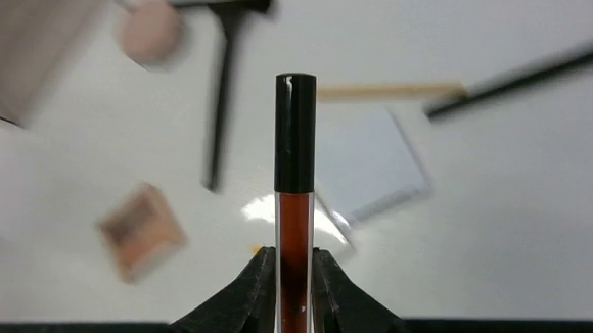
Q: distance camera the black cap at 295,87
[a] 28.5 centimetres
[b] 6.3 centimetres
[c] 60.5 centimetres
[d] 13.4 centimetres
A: [d] 13.4 centimetres
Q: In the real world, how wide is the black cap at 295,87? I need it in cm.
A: 1.3 centimetres
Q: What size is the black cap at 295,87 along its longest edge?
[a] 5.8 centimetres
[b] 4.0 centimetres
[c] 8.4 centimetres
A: [b] 4.0 centimetres
